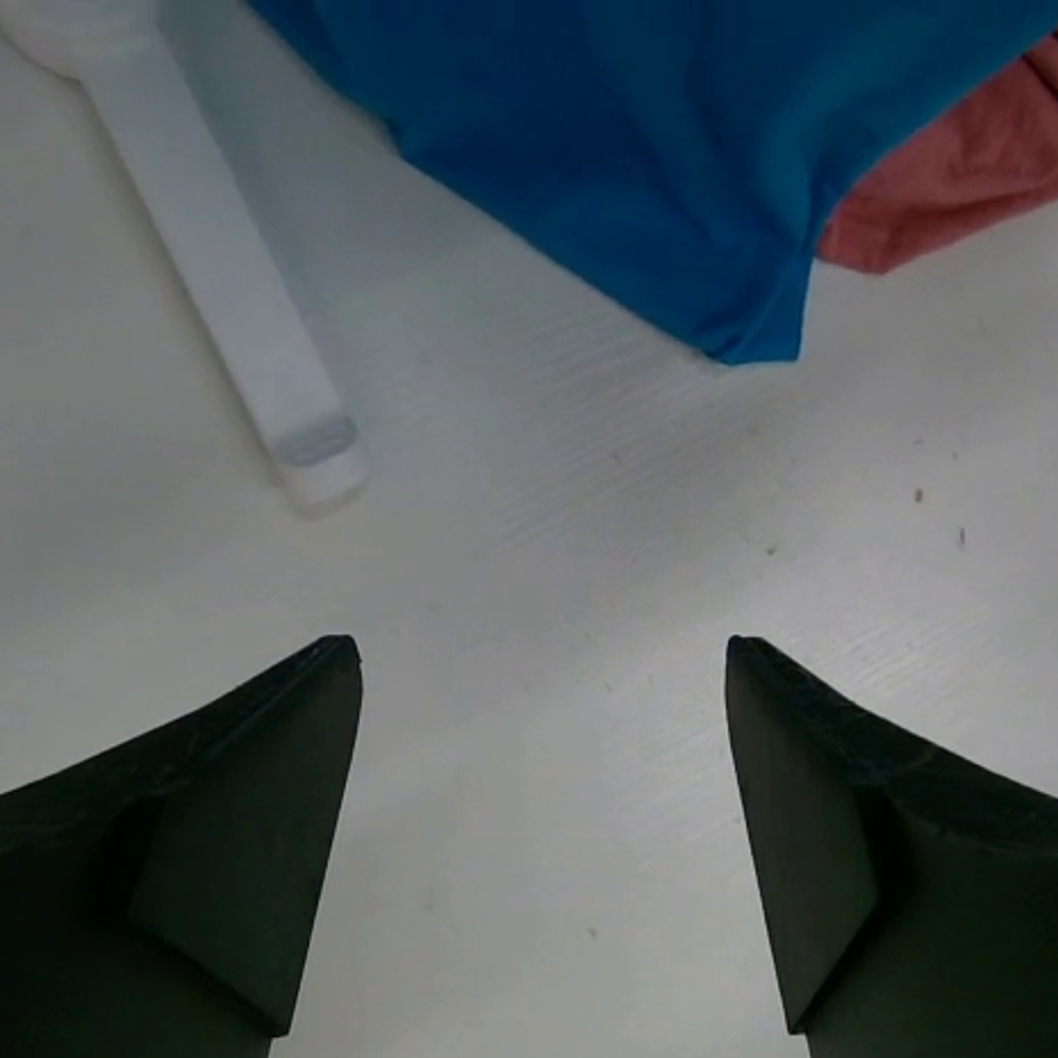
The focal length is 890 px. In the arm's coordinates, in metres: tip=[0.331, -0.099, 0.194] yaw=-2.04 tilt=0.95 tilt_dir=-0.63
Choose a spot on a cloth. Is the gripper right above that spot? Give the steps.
Cloth: pixel (1006, 153)
Where the gripper would land: (452, 623)
Gap right in the picture ≈ 0.225 m
Gap up in the picture ≈ 0.189 m
Picture right, in the arm's axes = (cos(yaw), sin(yaw)) = (cos(-2.04), sin(-2.04)) = (-0.452, -0.892)
Picture up, in the arm's axes = (-sin(yaw), cos(yaw)) = (0.892, -0.452)
Move = gap right · picture right + gap up · picture up = 0.225 · (-0.452, -0.892) + 0.189 · (0.892, -0.452) = (0.067, -0.286) m
New position = tip + move = (0.331, -0.099) + (0.067, -0.286) = (0.398, -0.385) m
Distance to move = √(0.067² + (-0.286)²) = 0.294 m
Lined up (within 0.02 m)? 0.294 ≥ 0.02, so no
